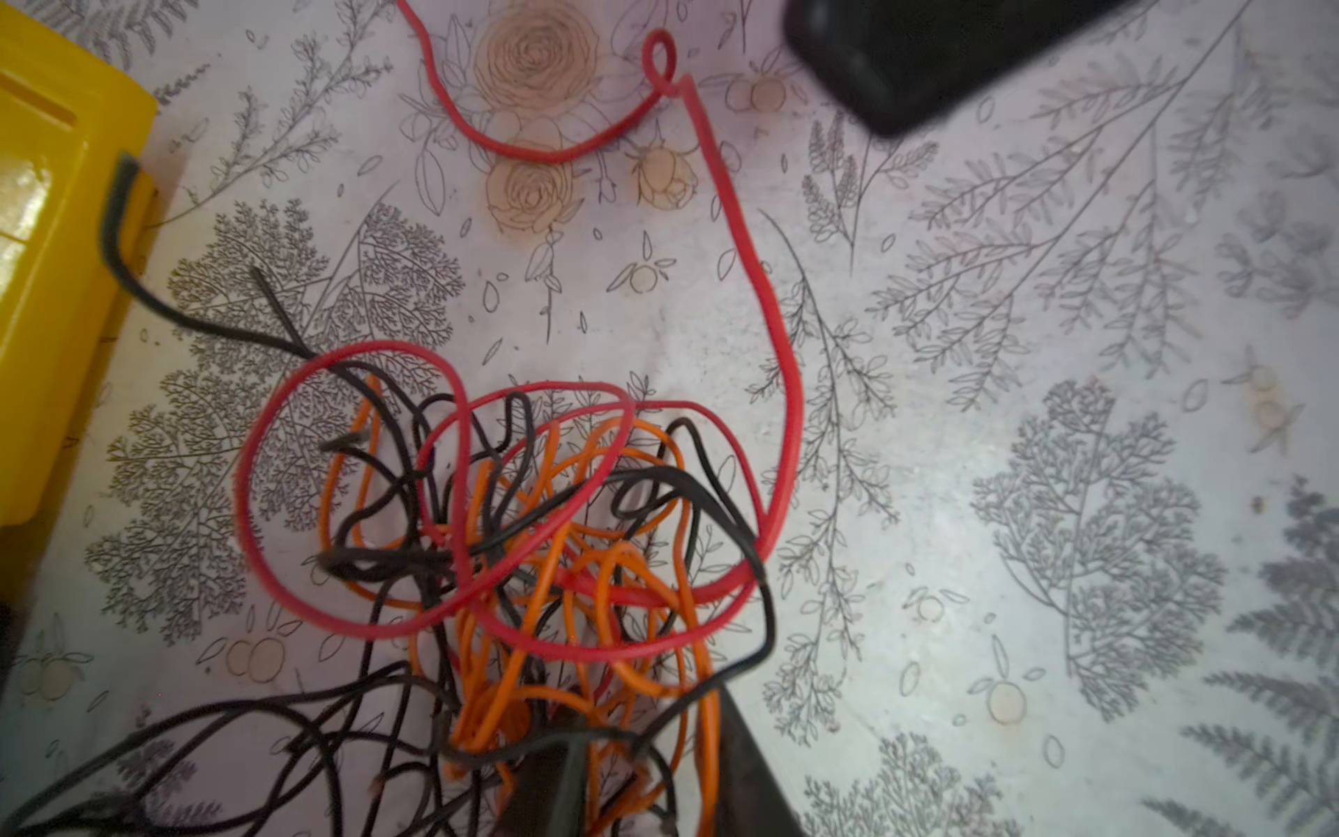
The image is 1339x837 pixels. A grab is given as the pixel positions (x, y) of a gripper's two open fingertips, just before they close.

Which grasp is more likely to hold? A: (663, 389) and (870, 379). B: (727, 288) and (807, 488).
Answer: A

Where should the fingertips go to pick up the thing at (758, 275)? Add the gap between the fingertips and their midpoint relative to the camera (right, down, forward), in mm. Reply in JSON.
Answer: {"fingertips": [[668, 346], [857, 317]], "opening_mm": 48, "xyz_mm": [28, -25, 118]}

